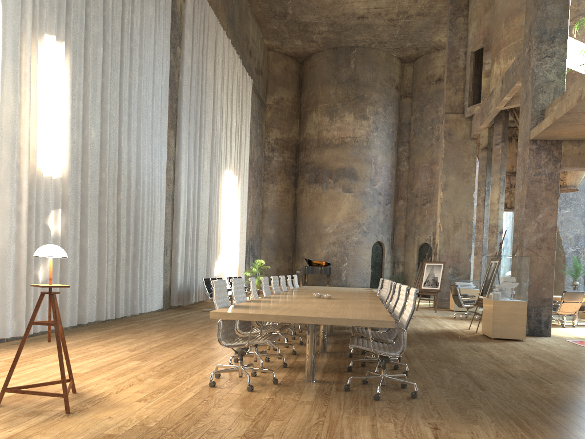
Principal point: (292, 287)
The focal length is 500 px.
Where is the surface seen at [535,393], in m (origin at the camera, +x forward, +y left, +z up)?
(5.06, -2.44, -1.07)

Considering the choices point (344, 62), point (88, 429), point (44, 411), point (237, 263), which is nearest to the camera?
point (88, 429)

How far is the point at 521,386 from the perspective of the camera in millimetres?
5346

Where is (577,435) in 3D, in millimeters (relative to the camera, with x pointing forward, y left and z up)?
(3741, -2122, -1105)

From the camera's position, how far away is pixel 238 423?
12.2ft

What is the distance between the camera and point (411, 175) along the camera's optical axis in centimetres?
2474

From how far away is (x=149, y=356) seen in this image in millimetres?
6235

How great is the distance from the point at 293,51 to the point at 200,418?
78.1 ft

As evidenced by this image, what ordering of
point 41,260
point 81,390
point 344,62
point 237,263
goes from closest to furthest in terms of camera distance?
point 81,390 → point 41,260 → point 237,263 → point 344,62

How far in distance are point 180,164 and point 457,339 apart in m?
8.05

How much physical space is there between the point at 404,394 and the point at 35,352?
4.48 metres

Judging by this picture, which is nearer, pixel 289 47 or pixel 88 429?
pixel 88 429

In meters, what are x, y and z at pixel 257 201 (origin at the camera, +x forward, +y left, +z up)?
(23.11, 1.62, 3.95)

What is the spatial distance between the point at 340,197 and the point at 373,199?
1576mm

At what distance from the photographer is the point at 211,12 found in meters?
14.7

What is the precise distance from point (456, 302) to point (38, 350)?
1016 cm

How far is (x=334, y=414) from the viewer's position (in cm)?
407

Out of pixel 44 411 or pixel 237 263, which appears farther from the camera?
pixel 237 263

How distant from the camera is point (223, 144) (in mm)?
16435

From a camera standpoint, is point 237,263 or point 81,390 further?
point 237,263

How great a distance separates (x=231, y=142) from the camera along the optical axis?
17428 mm

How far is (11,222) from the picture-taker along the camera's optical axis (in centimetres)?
667

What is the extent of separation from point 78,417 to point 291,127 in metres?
23.2
